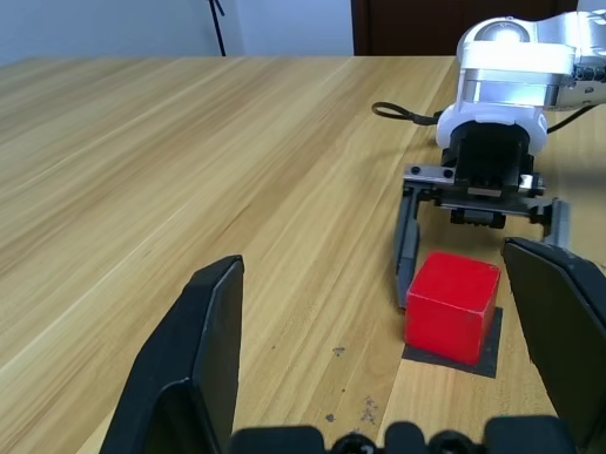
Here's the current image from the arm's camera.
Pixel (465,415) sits 21.8 cm from the camera.
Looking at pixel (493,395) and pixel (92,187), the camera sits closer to pixel (493,395).
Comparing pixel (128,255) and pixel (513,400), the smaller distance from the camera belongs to pixel (513,400).
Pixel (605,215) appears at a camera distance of 33.6 cm.
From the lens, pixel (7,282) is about 35.5 cm away.
